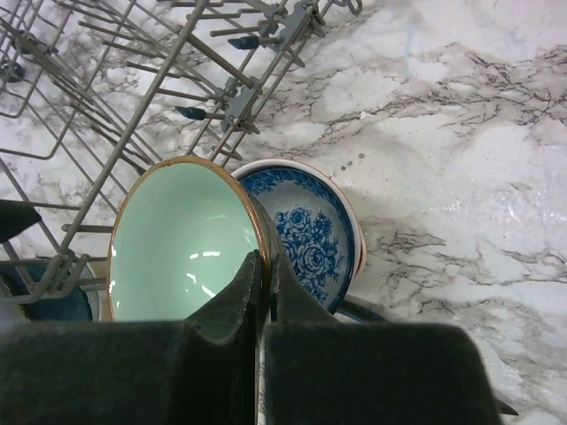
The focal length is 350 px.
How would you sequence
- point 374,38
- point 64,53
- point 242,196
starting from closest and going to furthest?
point 242,196 < point 374,38 < point 64,53

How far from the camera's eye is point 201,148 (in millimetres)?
388

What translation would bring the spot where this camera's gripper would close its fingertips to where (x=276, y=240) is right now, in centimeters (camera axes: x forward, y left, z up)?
(0.9, -0.2, 0.8)

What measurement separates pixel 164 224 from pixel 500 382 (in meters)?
0.26

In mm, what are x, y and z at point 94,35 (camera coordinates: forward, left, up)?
(492, 275, 257)

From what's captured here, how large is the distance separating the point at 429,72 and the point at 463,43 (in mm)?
33

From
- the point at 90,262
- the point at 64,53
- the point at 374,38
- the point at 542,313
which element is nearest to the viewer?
the point at 542,313

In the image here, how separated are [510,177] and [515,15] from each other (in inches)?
5.03

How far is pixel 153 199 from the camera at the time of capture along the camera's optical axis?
199 mm

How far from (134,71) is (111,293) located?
1.158 ft

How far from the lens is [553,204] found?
246mm

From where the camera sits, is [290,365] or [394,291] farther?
[394,291]

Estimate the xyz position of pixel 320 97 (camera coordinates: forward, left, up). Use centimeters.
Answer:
(33.2, -3.3, 11.2)

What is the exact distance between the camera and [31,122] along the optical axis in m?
0.54

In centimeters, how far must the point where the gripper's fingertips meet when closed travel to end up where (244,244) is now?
4.5

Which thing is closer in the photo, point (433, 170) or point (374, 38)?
point (433, 170)

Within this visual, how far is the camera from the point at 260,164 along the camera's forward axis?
24.2 centimetres

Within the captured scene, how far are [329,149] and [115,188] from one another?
0.29m

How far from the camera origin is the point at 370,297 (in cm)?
29.5

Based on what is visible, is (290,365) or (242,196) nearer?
(290,365)

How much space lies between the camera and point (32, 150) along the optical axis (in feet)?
1.75

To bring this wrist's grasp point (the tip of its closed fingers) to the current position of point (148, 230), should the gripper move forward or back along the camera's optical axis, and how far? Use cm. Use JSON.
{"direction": "forward", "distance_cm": 5.8}

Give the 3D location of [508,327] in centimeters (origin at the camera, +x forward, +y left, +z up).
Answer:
(25.1, -16.3, -8.2)

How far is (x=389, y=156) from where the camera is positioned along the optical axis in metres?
0.30

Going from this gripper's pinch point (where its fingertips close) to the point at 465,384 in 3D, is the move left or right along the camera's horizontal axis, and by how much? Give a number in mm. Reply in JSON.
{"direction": "right", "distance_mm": 21}

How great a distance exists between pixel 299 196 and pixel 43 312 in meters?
0.24

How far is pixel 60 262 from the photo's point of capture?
0.768ft
